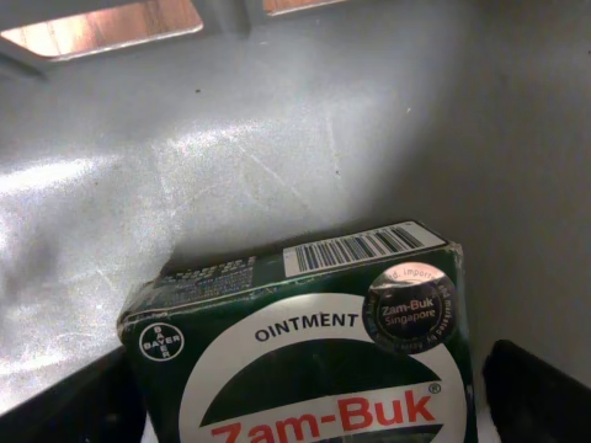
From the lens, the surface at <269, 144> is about 94 millimeters away.
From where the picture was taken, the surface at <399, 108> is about 93 millimeters away.
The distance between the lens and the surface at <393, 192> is 97 millimeters.
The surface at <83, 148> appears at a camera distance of 94 millimeters.
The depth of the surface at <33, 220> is 97 millimeters.
